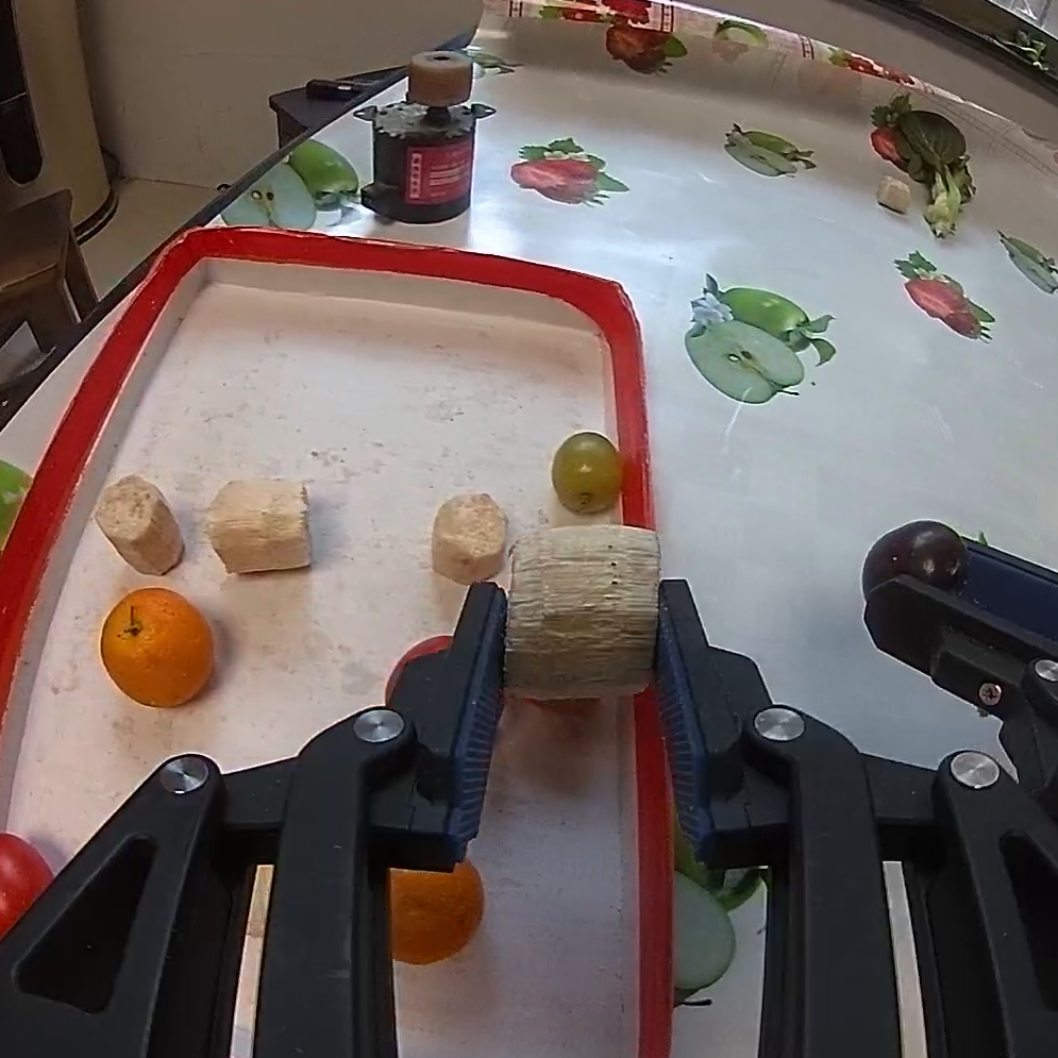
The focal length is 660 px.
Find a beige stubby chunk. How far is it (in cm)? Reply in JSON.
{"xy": [582, 590], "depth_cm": 11.3}
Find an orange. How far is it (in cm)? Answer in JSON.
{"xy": [156, 638], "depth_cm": 14.8}
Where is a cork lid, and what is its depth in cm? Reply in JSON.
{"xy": [439, 77], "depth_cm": 29.2}
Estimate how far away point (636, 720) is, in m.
0.177
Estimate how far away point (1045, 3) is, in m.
0.991
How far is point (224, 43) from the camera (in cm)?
130.4
